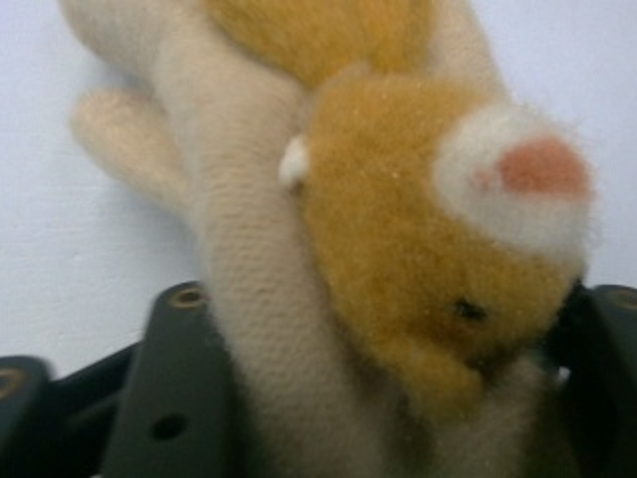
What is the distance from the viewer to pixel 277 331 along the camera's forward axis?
62mm

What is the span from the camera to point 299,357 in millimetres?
61

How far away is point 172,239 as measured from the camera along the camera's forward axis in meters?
0.12

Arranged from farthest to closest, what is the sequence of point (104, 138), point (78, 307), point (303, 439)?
1. point (78, 307)
2. point (104, 138)
3. point (303, 439)

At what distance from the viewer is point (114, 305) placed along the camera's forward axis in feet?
0.38

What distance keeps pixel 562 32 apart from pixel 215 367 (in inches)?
5.19

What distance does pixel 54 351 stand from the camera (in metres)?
0.11

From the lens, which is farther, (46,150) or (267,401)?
(46,150)

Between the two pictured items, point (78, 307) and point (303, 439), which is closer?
point (303, 439)

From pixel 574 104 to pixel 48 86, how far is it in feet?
0.49

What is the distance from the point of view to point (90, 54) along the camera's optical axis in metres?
0.13

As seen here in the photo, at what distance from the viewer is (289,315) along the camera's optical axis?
6.2 centimetres

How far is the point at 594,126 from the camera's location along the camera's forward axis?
11.6 centimetres

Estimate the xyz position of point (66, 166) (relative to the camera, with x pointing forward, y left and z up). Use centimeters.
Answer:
(12.3, 6.8, 2.0)

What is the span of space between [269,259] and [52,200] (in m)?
0.09

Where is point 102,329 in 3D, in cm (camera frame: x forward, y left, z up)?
(11.3, 5.4, -2.3)

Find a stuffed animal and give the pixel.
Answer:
[383,230]

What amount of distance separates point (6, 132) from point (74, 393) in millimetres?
92
